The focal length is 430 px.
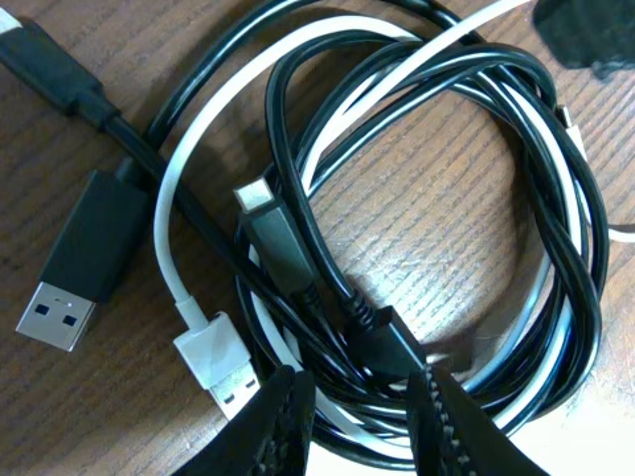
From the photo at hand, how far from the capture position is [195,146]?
11.1 cm

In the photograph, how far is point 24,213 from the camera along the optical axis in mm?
104

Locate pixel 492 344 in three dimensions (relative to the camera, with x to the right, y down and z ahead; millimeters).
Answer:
(57, 35, 134)

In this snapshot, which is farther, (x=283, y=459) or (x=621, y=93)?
(x=621, y=93)

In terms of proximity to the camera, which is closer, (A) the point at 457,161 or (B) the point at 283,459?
(B) the point at 283,459

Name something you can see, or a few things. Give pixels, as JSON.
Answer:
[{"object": "cables", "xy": [572, 251]}]

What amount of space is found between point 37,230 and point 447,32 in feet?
0.36

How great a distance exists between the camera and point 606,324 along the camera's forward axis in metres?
0.14

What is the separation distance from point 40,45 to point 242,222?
57 mm

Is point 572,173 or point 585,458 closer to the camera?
point 572,173

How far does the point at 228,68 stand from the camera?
112 millimetres

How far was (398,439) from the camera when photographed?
0.383 ft

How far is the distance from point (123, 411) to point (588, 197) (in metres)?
0.14

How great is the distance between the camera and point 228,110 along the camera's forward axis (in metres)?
0.11

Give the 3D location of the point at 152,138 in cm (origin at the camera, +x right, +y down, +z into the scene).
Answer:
(-3.8, -2.3, 10.5)

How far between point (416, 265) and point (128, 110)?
0.282 feet

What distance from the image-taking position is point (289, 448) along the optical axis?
0.276 ft

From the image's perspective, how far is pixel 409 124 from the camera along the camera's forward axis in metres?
0.12
